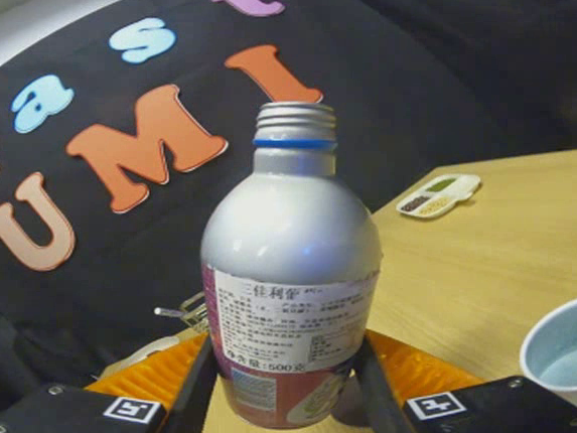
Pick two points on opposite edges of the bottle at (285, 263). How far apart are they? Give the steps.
Actual size ≈ 5.7 cm
Endpoints: (202, 245), (374, 284)
Apparent size = sqrt((374 - 202)^2 + (284 - 245)^2) = 176 px
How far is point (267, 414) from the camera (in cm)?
11.4
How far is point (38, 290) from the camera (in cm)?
77.3
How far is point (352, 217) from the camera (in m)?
0.099
